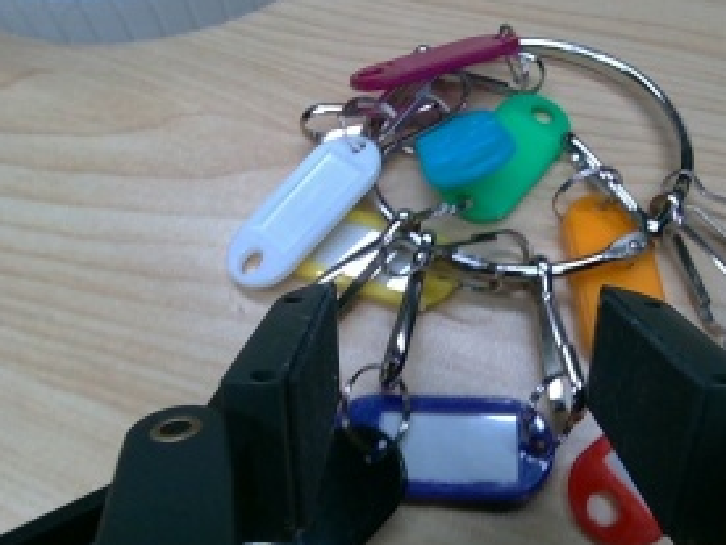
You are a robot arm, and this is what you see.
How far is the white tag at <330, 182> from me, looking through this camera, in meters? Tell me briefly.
The depth of the white tag at <330, 182> is 0.144 m.

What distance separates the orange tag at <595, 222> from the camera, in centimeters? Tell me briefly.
Looking through the camera, the orange tag at <595, 222> is about 14.3 cm away.

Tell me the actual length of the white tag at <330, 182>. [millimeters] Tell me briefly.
Lengthwise, the white tag at <330, 182> comes in at around 48 mm.

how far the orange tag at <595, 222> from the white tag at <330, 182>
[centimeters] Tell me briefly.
The distance from the orange tag at <595, 222> to the white tag at <330, 182> is 6.7 cm.

